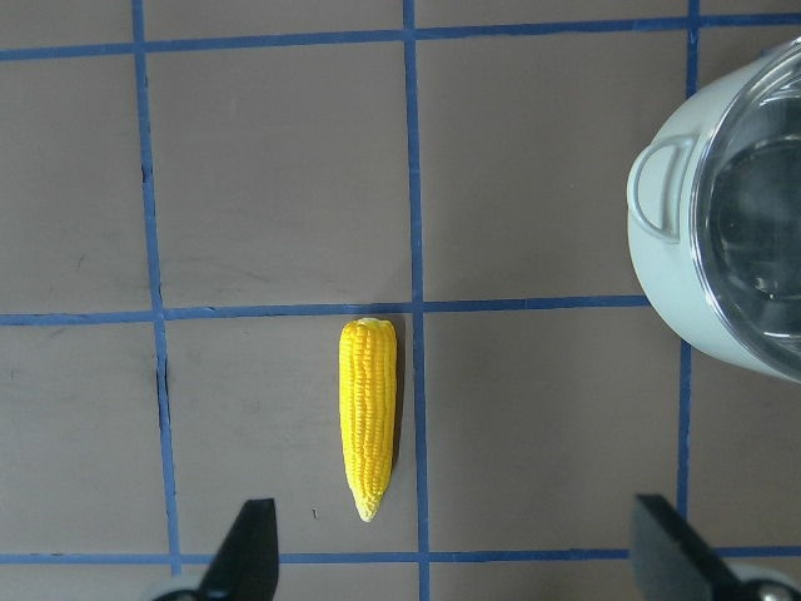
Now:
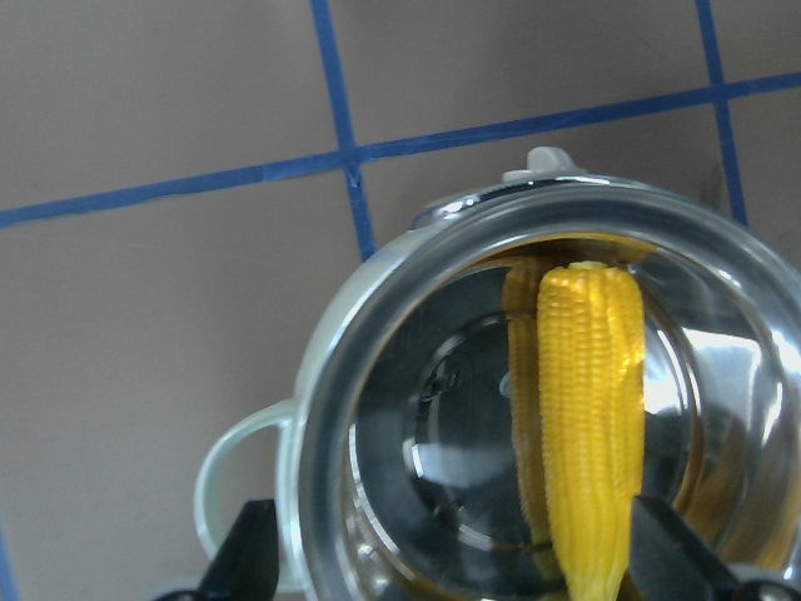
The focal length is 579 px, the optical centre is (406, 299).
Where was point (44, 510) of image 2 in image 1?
[453, 222]
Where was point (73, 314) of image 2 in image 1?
[496, 100]
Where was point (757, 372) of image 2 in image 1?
out of view
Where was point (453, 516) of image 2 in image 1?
[727, 266]
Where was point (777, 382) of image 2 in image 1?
out of view
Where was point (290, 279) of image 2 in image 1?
[636, 100]
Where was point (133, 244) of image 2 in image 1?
[541, 60]
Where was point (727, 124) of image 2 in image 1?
out of view
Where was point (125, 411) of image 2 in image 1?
[515, 168]
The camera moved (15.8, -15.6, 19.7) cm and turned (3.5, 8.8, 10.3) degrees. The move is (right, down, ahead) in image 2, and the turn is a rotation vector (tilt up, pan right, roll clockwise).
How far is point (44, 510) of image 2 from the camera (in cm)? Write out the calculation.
Match in image 1: (453, 222)
Lens distortion: small
Corrected for the turn = (453, 222) rotated by (-3.5, -8.8, -10.3) degrees = (353, 258)
Shift in x = 353 - 44 = 309 px
Pixels from centre = 353 - 406 = -53 px
Depth = (focal length * move right - pixels from centre * move ahead) / shift = (579 * 15.8 - (-53) * 19.7) / 309 = (9148.2 - (-1044.1)) / 309 = 10192.3 / 309 = 33.0 cm
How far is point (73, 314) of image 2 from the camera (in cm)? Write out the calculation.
Match in image 1: (496, 100)
Lens distortion: small
Corrected for the turn = (496, 100) rotated by (-3.5, -8.8, -10.3) degrees = (373, 135)
Shift in x = 373 - 73 = 300 px
Pixels from centre = 373 - 406 = -33 px
Depth = (focal length * move right - pixels from centre * move ahead) / shift = (579 * 15.8 - (-33) * 19.7) / 300 = (9148.2 - (-650.1)) / 300 = 9798.3 / 300 = 32.7 cm
